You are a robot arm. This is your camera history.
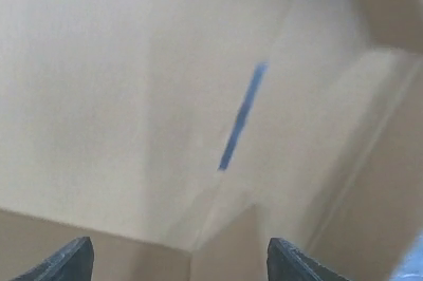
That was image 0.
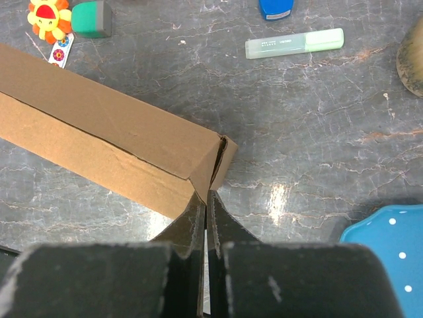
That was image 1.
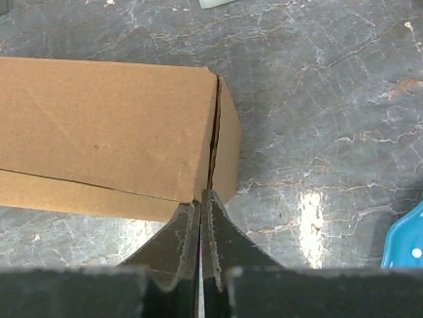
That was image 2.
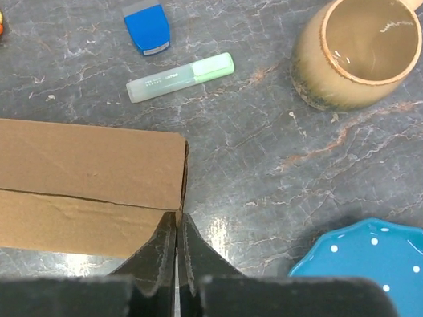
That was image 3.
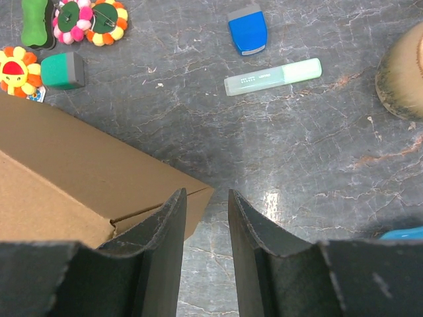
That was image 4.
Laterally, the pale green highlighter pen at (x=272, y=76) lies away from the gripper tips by eight centimetres to the right.
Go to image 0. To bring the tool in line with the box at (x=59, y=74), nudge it left.
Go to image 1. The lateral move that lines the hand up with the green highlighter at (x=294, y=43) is eleven centimetres to the right.
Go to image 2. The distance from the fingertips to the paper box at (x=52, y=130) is seven centimetres.
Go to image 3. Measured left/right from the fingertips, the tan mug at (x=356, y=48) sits eighteen centimetres to the right.
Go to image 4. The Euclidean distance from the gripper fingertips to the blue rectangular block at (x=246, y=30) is twenty-five centimetres.
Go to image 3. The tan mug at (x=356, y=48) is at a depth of thirty-two centimetres.
